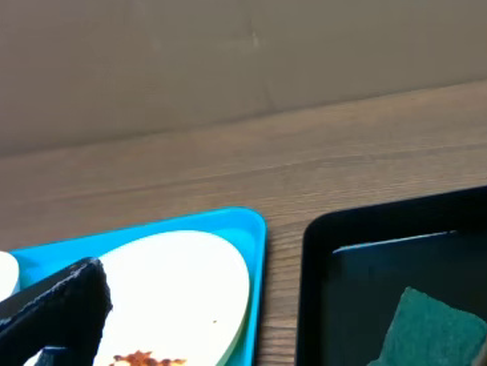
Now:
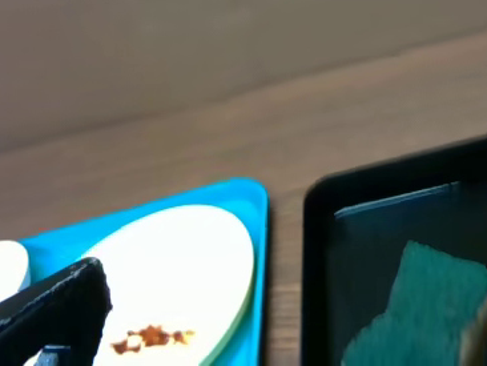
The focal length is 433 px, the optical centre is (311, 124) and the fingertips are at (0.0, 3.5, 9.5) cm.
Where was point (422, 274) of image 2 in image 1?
[418, 321]
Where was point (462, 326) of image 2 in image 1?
out of view
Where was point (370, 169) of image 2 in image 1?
[372, 210]
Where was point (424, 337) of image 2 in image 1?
out of view
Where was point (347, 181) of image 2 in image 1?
[348, 220]
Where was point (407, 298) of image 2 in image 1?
[402, 344]
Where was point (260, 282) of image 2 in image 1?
[254, 315]
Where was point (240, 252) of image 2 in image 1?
[235, 282]
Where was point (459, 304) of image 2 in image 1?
[454, 354]
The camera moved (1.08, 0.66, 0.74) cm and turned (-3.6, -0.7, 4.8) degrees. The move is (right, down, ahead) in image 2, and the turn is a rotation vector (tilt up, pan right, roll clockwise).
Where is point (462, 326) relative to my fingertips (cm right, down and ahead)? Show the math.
Match in image 1: out of view, so can't triangulate
Estimated depth ≈ 22.1 cm
Right of the camera = (x - centre x) × depth / focal length = (462 - 311) × 22.1 / 433 = 7.7 cm
Down from the camera = (y - centre y) × depth / focal length = (326 - 124) × 22.1 / 433 = 10.3 cm
Offset = (right, down, depth) - fingertips = (7.7, 10.3, 22.1) - (0.0, 3.5, 9.5) = (7.7, 6.8, 12.6) cm
Between the fingers? no
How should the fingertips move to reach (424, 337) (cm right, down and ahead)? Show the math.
Match in image 1: out of view, so can't triangulate
Estimated depth ≈ 22.1 cm
Right of the camera = (x - centre x) × depth / focal length = (424 - 311) × 22.1 / 433 = 5.8 cm
Down from the camera = (y - centre y) × depth / focal length = (337 - 124) × 22.1 / 433 = 10.9 cm
Offset = (right, down, depth) - fingertips = (5.8, 10.9, 22.1) - (0.0, 3.5, 9.5) = (5.8, 7.4, 12.6) cm
Between the fingers? no
